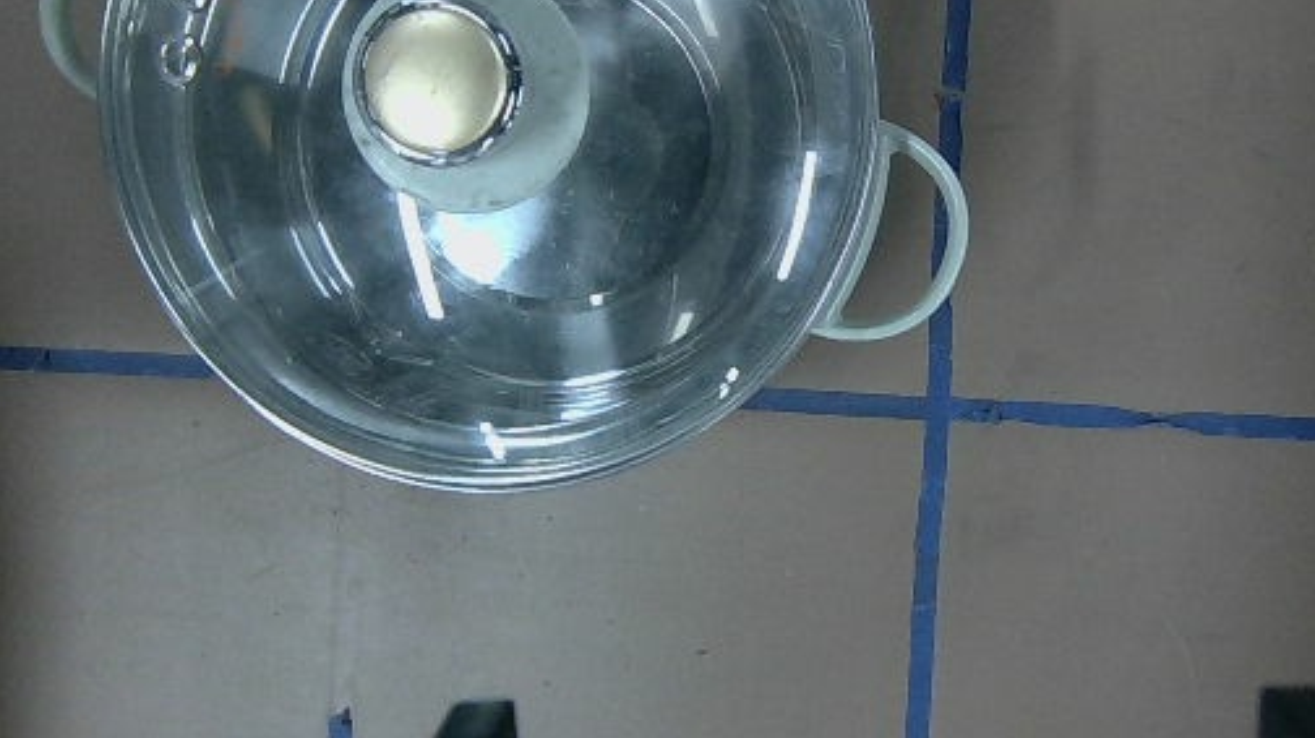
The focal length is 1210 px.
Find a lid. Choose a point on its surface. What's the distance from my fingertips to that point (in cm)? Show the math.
Where the fingertips would meet: pixel (880, 721), depth ≈ 16.0 cm
Lid: pixel (491, 97), depth ≈ 31.3 cm
Forward = object depth − fingertip depth = 31.3 − 16.0 = 15.3 cm
Right of the fingertips ≈ -8.9 cm
Down from the fingertips ≈ -10.6 cm
Straight-line distance = √(forward² + right² + down²) = √(15.3² + (-8.9)² + (-10.6)²) = 20.6 cm
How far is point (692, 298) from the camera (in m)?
0.440
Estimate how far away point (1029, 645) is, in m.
0.510
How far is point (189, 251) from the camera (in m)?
0.388
